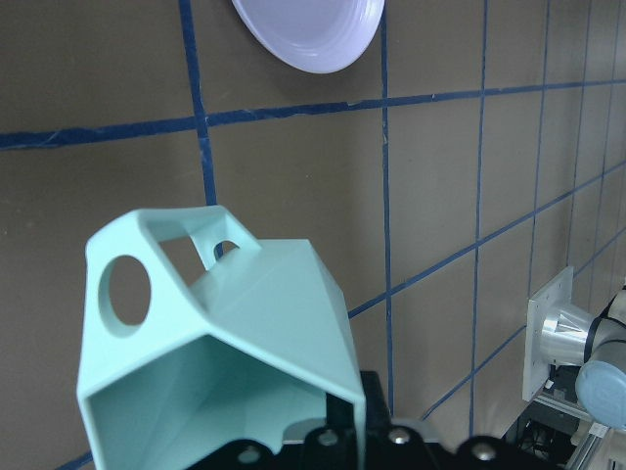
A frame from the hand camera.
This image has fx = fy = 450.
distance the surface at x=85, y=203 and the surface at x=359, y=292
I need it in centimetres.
32.9 centimetres or so.
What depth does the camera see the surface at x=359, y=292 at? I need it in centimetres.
The camera is 54.8 centimetres from the surface at x=359, y=292.
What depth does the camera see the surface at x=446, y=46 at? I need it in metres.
It's about 0.593 metres away.
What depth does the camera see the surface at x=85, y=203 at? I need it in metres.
0.312 metres from the camera.
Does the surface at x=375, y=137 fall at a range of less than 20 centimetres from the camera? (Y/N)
N
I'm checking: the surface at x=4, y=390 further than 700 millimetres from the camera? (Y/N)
N
